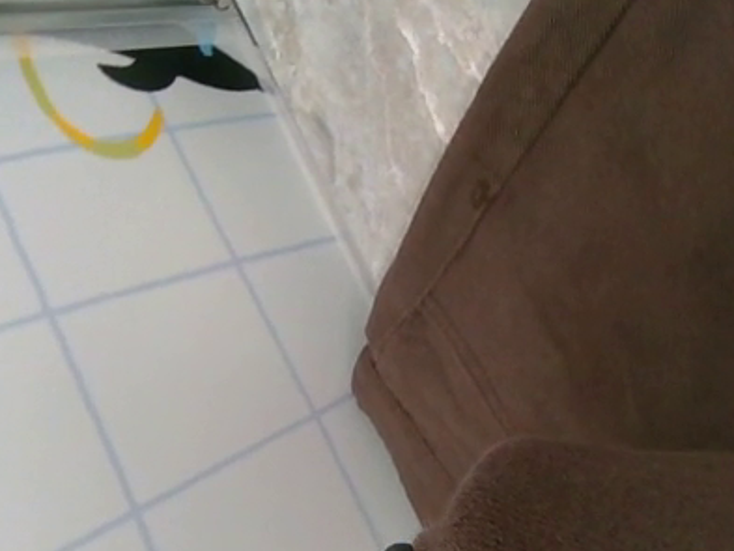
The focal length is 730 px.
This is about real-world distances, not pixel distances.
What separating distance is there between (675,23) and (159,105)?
0.871ft

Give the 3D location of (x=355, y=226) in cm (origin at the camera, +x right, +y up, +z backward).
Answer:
(-0.5, 2.2, -33.8)

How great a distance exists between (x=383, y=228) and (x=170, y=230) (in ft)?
0.358

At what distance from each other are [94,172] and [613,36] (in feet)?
0.798

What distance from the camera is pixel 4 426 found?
294 mm

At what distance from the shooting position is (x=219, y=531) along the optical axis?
322mm

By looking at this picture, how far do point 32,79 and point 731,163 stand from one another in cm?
30.5

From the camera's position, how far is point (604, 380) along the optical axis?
253 millimetres

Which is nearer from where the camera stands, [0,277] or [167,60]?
[0,277]

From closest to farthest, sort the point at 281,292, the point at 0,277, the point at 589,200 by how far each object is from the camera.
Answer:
the point at 589,200 < the point at 0,277 < the point at 281,292

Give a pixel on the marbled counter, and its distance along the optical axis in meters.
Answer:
(367, 25), 0.298 meters

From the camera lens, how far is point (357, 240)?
1.116ft

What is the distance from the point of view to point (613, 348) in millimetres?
248

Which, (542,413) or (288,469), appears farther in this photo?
(288,469)

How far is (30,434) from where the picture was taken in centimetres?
29.8

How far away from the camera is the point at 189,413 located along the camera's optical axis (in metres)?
0.335

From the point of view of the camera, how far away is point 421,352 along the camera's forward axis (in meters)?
0.317

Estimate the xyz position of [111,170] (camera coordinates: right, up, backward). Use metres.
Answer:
(-0.120, 0.049, -0.359)

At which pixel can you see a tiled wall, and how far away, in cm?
(49,436), 30.1 cm
